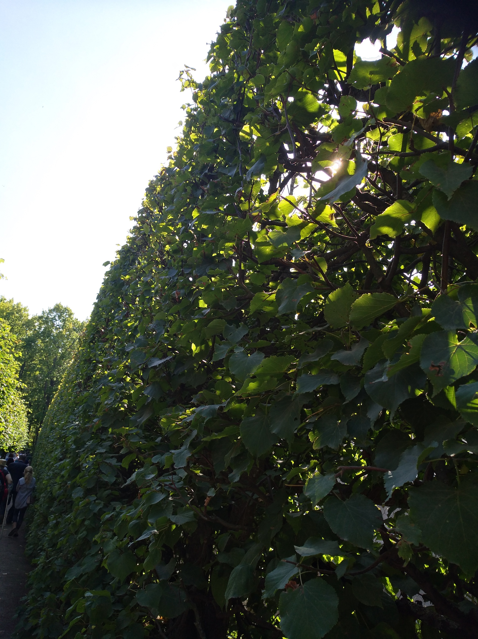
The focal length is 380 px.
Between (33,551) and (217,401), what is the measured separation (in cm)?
666

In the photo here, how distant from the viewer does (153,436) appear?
3.09 m

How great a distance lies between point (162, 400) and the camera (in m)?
2.79

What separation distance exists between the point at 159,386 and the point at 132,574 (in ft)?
4.51

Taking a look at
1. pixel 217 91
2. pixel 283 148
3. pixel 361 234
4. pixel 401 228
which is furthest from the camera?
pixel 217 91

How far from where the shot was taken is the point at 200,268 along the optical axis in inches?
101

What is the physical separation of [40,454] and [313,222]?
14.4 meters

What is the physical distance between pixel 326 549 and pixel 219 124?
295 centimetres

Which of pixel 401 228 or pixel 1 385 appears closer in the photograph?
pixel 401 228

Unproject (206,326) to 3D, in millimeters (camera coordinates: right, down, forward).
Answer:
(-185, 41, 2158)

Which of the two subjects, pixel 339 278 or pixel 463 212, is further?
pixel 339 278

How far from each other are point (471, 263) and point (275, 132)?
1156 mm

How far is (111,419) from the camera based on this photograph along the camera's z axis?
3.22m

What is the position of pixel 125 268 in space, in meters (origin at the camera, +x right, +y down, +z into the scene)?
(-1.98, -0.90, 6.70)

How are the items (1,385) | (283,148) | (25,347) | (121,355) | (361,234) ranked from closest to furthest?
(361,234)
(283,148)
(121,355)
(1,385)
(25,347)

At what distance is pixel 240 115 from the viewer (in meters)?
2.86

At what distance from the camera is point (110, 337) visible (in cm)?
604

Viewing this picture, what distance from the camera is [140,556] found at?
197 centimetres

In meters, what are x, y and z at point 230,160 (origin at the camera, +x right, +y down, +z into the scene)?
(-0.07, -1.25, 3.00)

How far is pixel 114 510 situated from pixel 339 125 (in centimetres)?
345

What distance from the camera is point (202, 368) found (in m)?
2.54

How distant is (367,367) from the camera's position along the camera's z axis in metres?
1.06

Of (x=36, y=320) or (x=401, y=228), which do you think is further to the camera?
(x=36, y=320)
